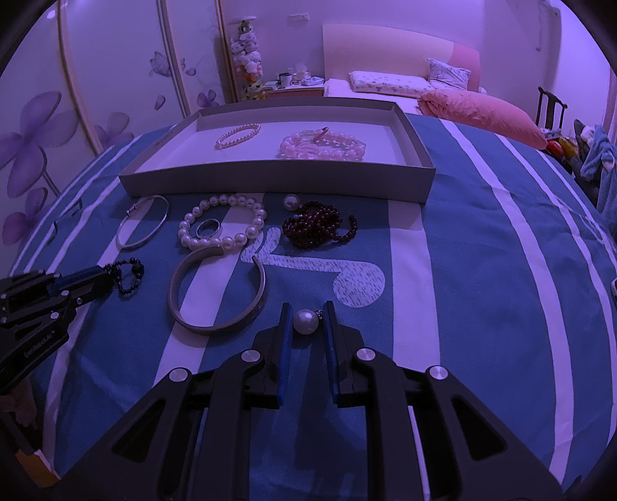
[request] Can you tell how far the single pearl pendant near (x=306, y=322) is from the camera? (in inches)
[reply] About 4.6 inches.
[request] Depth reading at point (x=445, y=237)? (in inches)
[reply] About 6.2 inches.
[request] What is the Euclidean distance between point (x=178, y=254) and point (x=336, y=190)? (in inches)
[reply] About 5.3 inches.
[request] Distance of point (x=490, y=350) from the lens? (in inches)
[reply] About 4.0 inches.
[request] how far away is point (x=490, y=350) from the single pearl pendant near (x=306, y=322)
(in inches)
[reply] About 4.5 inches.
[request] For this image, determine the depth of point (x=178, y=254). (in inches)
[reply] About 6.5 inches.
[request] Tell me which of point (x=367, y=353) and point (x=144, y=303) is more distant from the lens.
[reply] Point (x=144, y=303).
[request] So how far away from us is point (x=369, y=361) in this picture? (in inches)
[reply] About 2.8 inches.
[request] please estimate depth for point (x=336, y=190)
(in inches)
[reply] About 7.3 inches.
